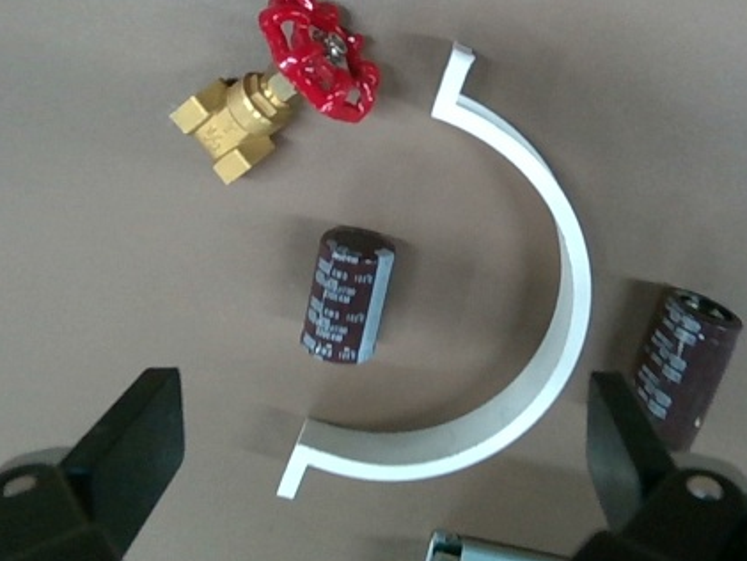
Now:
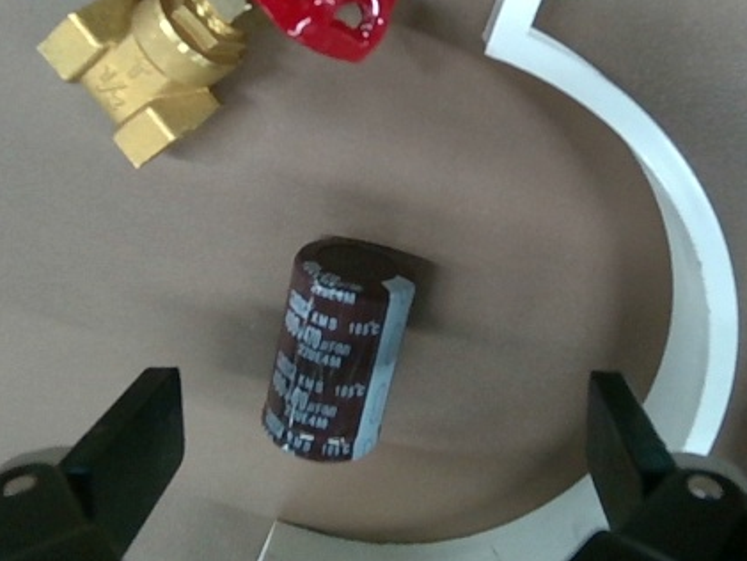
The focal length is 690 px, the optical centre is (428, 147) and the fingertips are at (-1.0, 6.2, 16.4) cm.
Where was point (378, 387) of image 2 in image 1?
[373, 316]
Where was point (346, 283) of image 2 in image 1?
[353, 251]
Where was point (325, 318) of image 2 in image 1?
[340, 273]
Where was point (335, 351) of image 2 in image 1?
[346, 293]
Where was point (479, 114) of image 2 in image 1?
[433, 149]
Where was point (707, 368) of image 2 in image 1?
[572, 312]
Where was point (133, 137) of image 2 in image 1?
[225, 167]
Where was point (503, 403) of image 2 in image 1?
[454, 330]
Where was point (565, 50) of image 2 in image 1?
[481, 111]
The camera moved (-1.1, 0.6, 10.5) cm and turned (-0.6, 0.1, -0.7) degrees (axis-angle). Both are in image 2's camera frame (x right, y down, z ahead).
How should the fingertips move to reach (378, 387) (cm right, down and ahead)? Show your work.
Same point in image 1: (373, 316)
Lens distortion: small
Without the rotation = (373, 316) rotated by (0.6, -0.1, 0.7) degrees = (370, 308)
Disparity in y = 308 - 387 = -79 px
Pixels from centre = 308 - 147 = 161 px
Depth = (focal length × move down - pixels from centre × move ahead) / disparity = (690 × 0.6 - 161 × 10.5) / (-79) = (414 - 1690.5) / (-79) = -1276.5 / (-79) = 16.2 cm
Right of the camera = (x - centre x) × depth / focal length = (378 - 428) × 16.2 / 690 = -1.2 cm
Down from the camera = (y - centre y) × depth / focal length = (387 - 147) × 16.2 / 690 = 5.6 cm
From the fingertips = (right, down, depth) - fingertips = (-1.2, 5.6, 16.2) - (-1.0, 6.2, 16.4) = (-0.2, -0.6, -0.2) cm
Between the fingers? yes
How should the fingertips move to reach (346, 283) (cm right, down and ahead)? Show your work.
Same point in image 1: (353, 251)
Lens distortion: small
Without the rotation = (353, 251) rotated by (0.6, -0.1, 0.7) degrees = (351, 243)
Disparity in y = 243 - 283 = -40 px
Pixels from centre = 243 - 147 = 96 px
Depth = (focal length × move down - pixels from centre × move ahead) / disparity = (690 × 0.6 - 96 × 10.5) / (-40) = (414 - 1008) / (-40) = -594 / (-40) = 14.8 cm
Right of the camera = (x - centre x) × depth / focal length = (346 - 428) × 14.8 / 690 = -1.8 cm
Down from the camera = (y - centre y) × depth / focal length = (283 - 147) × 14.8 / 690 = 2.9 cm
From the fingertips = (right, down, depth) - fingertips = (-1.8, 2.9, 14.8) - (-1.0, 6.2, 16.4) = (-0.8, -3.3, -1.6) cm
Between the fingers? no
